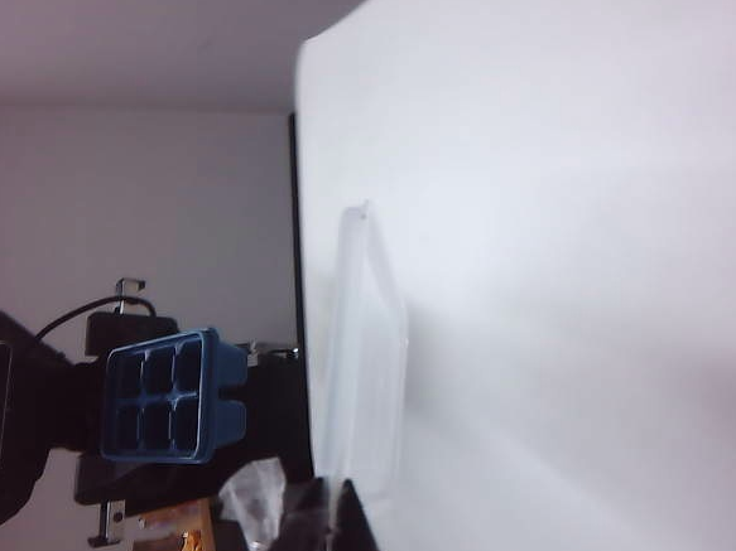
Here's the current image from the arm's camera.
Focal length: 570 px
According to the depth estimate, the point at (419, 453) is 0.36 m from the camera.
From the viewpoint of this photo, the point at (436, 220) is 0.32 m away.
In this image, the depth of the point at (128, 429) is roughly 0.35 m.
